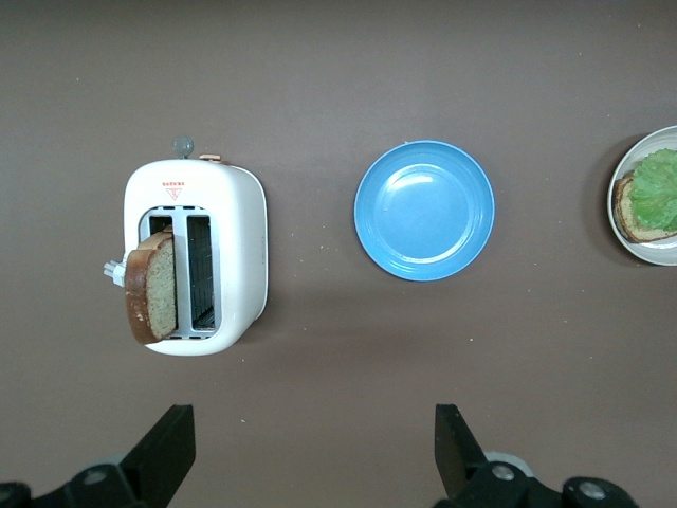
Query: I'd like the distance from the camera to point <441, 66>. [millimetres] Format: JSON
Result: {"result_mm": 576}
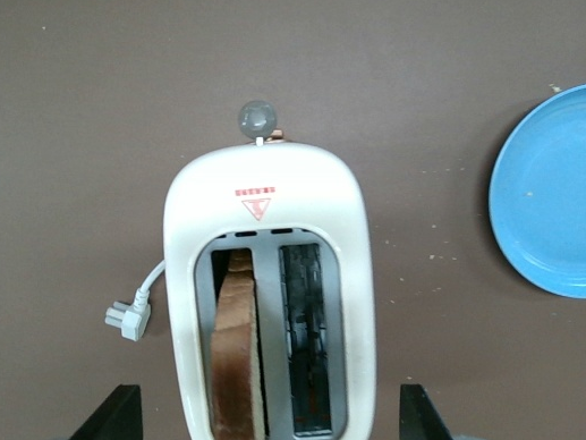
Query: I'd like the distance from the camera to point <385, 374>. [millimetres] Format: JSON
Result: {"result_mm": 444}
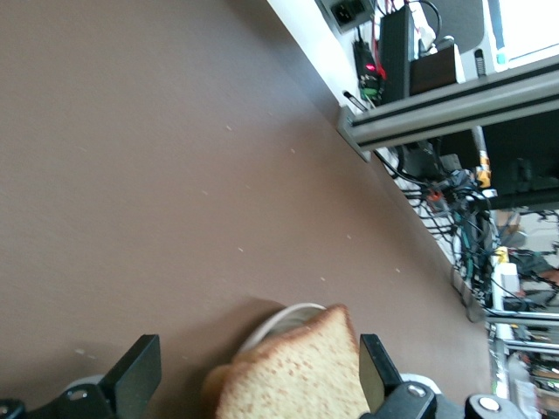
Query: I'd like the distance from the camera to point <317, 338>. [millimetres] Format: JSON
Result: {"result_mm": 247}
